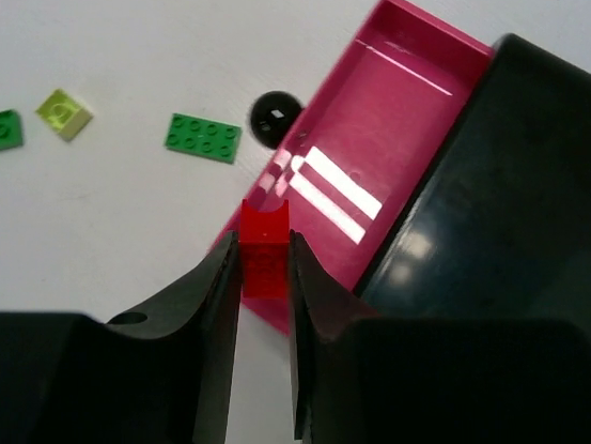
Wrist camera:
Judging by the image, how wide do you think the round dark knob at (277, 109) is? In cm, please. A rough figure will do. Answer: about 2 centimeters
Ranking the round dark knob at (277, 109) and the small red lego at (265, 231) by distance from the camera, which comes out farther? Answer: the round dark knob
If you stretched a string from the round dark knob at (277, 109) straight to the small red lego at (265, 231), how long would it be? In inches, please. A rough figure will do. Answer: about 4 inches
